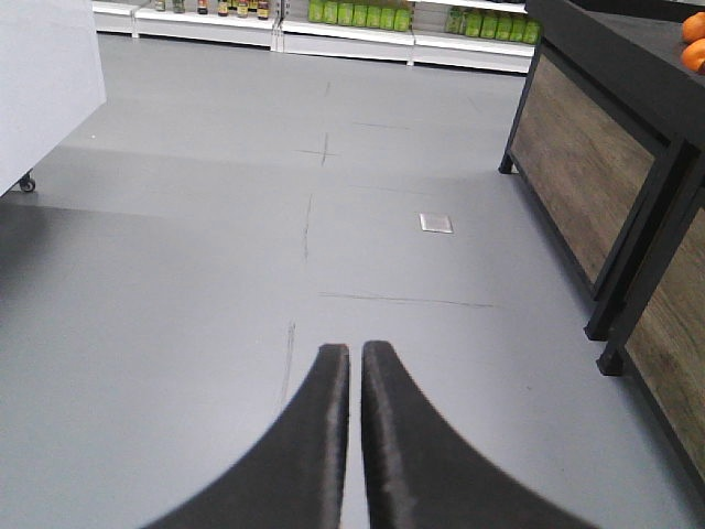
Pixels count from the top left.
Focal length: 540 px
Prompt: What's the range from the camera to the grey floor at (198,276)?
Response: Roughly 1627 mm from the viewpoint.

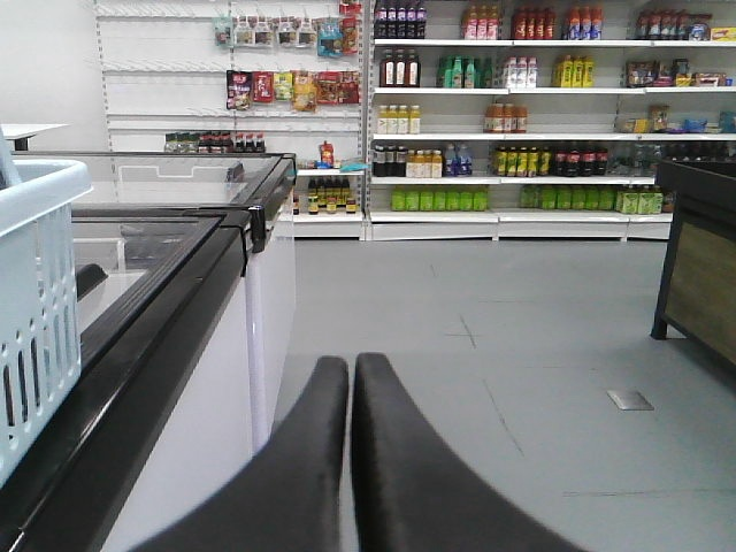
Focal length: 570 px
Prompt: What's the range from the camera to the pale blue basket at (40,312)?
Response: Roughly 326 mm from the viewpoint.

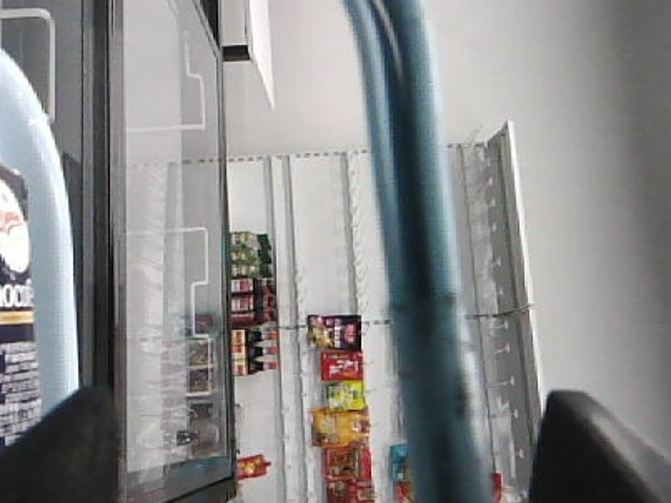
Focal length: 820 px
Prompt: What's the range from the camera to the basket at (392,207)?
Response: Roughly 109 mm from the viewpoint.

